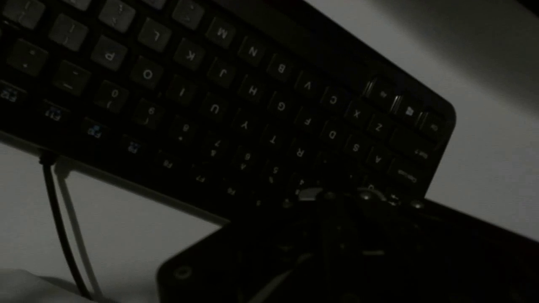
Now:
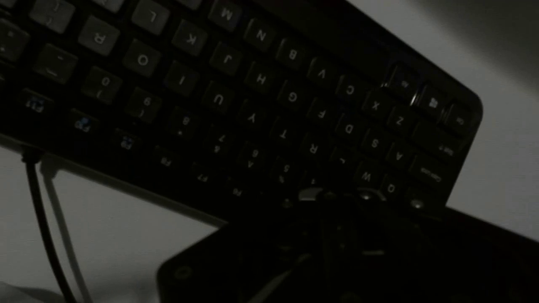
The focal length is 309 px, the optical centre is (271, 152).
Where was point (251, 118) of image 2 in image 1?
[243, 126]
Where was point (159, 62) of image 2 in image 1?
[162, 75]
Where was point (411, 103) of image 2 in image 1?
[389, 111]
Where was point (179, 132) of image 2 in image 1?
[180, 138]
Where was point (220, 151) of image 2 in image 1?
[216, 155]
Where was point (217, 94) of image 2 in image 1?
[213, 104]
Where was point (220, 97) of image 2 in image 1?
[216, 106]
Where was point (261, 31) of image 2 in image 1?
[253, 48]
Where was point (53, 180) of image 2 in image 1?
[66, 180]
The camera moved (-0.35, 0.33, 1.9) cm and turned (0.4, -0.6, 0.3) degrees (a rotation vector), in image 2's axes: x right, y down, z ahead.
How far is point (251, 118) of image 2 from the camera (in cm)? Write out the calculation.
Match in image 1: (243, 126)
Lens distortion: small
Without the rotation = (243, 126) rotated by (-0.4, 0.6, -0.3) degrees = (246, 128)
Disparity in y = 128 − 118 = 10 px
Pixels from centre = 128 − 152 = -24 px
Depth = (focal length × move down − pixels from centre × move ahead) / disparity = (309 × 0.33 − (-24) × 1.9) / 10 = (101.97 − (-45.6)) / 10 = 147.57 / 10 = 14.8 cm
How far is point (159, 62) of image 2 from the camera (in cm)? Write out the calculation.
Match in image 1: (162, 75)
Lens distortion: small
Without the rotation = (162, 75) rotated by (-0.4, 0.6, -0.3) degrees = (165, 78)
Disparity in y = 78 − 62 = 16 px
Pixels from centre = 78 − 152 = -74 px
Depth = (focal length × move down − pixels from centre × move ahead) / disparity = (309 × 0.33 − (-74) × 1.9) / 16 = (101.97 − (-140.6)) / 16 = 242.57 / 16 = 15.2 cm
